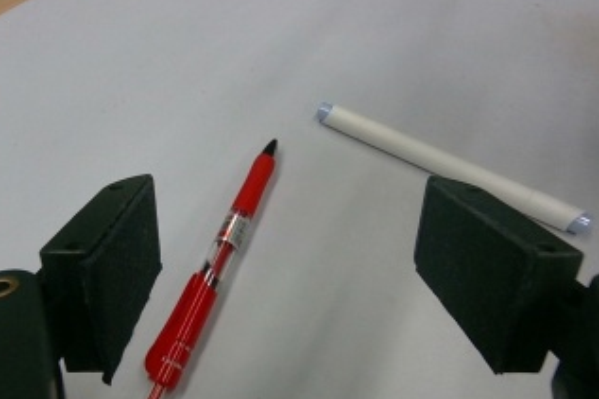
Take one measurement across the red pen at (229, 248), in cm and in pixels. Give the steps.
Real span ≈ 12.3 cm
Opposite edges: (148, 395), (275, 167)
Span in pixels = √((275 − 148)² + (395 − 167)²) = 261 px
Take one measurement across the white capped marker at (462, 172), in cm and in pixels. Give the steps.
Real span ≈ 14.5 cm
Opposite edges: (320, 108), (589, 229)
Span in pixels = √((589 − 320)² + (229 − 108)²) = 295 px
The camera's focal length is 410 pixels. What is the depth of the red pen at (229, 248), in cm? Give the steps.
Depth = focal length × real span / span in pixels = 410 × 12.3 / 261 = 19.3 cm
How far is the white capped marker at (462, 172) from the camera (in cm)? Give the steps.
Depth = focal length × real span / span in pixels = 410 × 14.5 / 295 = 20.2 cm
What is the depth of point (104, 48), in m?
0.294
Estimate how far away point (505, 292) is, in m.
0.078
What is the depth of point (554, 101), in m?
0.250
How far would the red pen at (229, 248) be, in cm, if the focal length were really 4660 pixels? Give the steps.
Depth = focal length × real span / span in pixels = 4660 × 12.3 / 261 = 219.6 cm
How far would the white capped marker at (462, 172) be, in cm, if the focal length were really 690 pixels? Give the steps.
Depth = focal length × real span / span in pixels = 690 × 14.5 / 295 = 33.9 cm
